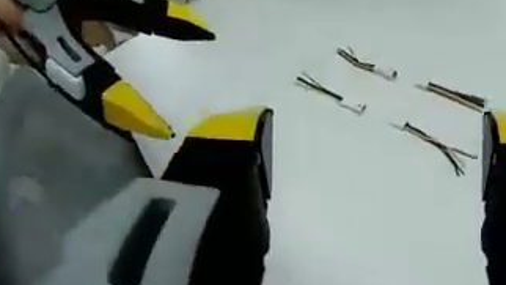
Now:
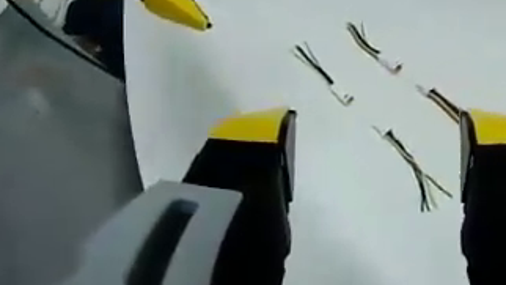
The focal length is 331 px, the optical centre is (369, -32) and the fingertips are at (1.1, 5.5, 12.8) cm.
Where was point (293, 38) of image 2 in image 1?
[293, 72]
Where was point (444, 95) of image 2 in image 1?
[441, 85]
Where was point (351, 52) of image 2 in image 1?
[348, 71]
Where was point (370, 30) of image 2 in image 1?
[357, 50]
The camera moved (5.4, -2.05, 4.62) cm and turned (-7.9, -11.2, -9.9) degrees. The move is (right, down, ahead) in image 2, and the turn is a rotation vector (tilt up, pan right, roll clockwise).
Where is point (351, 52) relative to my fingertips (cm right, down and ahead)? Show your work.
In image 1: (348, 71)
Lens distortion: small
Without the rotation = (348, 71) rotated by (7.9, 11.2, 9.9) degrees = (399, 24)
Shift in x = 399 - 351 = 48 px
Pixels from centre = 399 - 369 = 30 px
Depth = (focal length * move right - pixels from centre * move ahead) / shift = (331 * 5.4 - 30 * 4.62) / 48 = (1787.4 - 138.6) / 48 = 1648.8 / 48 = 34.4 cm
Right of the camera: about -1.9 cm
Down from the camera: about 9.0 cm
From the fingertips = (right, down, depth) - fingertips = (-1.9, 9.0, 34.4) - (1.1, 5.5, 12.8) = (-3.0, 3.5, 21.6) cm
Between the fingers? no
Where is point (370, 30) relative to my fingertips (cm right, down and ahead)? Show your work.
In image 1: (357, 50)
Lens distortion: small
Without the rotation = (357, 50) rotated by (7.9, 11.2, 9.9) degrees = (412, 6)
Shift in x = 412 - 370 = 42 px
Pixels from centre = 412 - 369 = 43 px
Depth = (focal length * move right - pixels from centre * move ahead) / shift = (331 * 5.4 - 43 * 4.62) / 42 = (1787.4 - 198.66) / 42 = 1588.74 / 42 = 37.8 cm
Right of the camera = (x - centre x) * depth / focal length = (370 - 369) * 37.8 / 331 = 0.1 cm
Down from the camera = (y - centre y) * depth / focal length = (30 - (-32)) * 37.8 / 331 = 7.1 cm
From the fingertips = (right, down, depth) - fingertips = (0.1, 7.1, 37.8) - (1.1, 5.5, 12.8) = (-1.0, 1.6, 25.0) cm
Between the fingers? no
